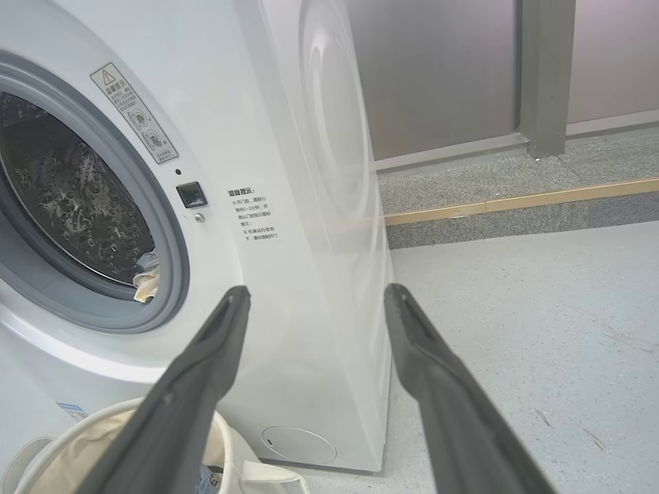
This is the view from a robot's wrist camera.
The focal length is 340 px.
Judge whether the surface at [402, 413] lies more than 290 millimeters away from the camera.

yes

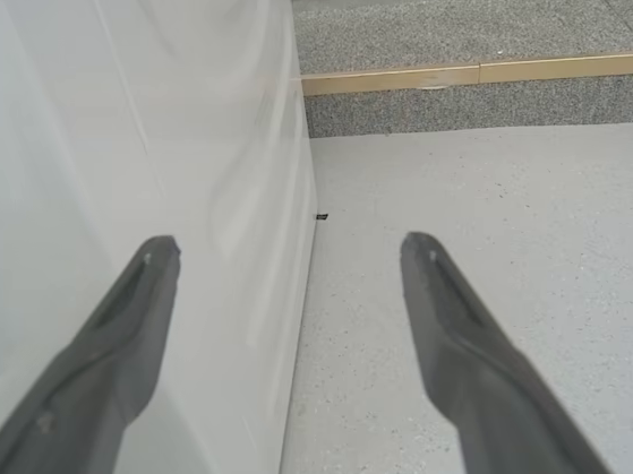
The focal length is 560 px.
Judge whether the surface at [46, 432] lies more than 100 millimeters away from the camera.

no

